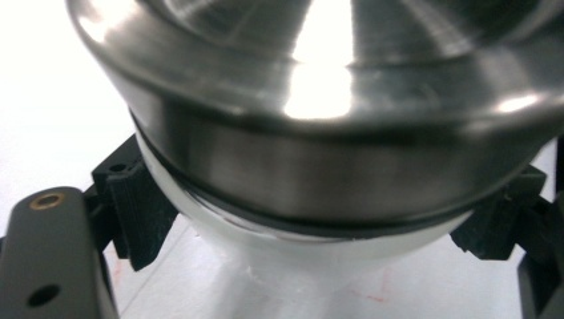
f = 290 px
What's the spatial distance between the point at (516,196) and the point at (16,165) (centimeters)? Answer in JSON.
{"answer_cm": 26.1}
The point at (319,293) closer than 26 cm to the lens? Answer in JSON.
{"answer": true}
Which is the more faraway one, the point at (16,165) or the point at (55,67)? Answer in JSON.
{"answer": "point at (55,67)"}
For this photo, is the point at (503,301) or the point at (37,113) closer to the camera? Answer in JSON.
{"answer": "point at (503,301)"}
Of the point at (459,269) and the point at (516,196), which sits deeper in the scene? Answer in JSON.
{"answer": "point at (459,269)"}
What is the direct line distance between the point at (319,293) and the point at (55,67) (centimeters)? Answer in JSON.
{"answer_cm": 26.6}
